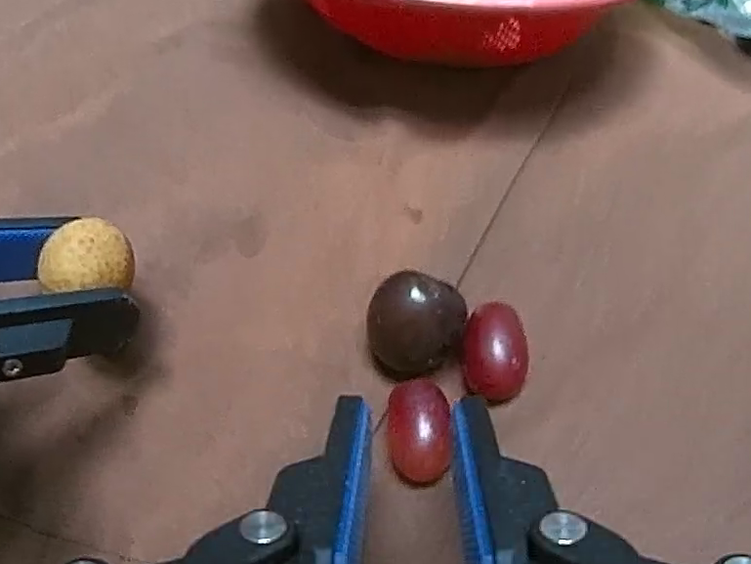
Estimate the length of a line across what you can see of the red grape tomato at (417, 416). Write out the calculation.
Physical size ≈ 2.8 cm
Edge pixels: (416, 379), (420, 487)
Apparent size = √((420 − 416)² + (487 − 379)²) = 108 px
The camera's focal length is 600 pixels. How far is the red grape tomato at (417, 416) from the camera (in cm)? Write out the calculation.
Distance = focal length × physical size / apparent size = 600 × 2.8 / 108 = 15.6 cm
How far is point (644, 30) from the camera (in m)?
0.273
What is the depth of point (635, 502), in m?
0.149
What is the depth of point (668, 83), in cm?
25.0
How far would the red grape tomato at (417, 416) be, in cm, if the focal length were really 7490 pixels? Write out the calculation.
Distance = focal length × physical size / apparent size = 7490 × 2.8 / 108 = 194.2 cm
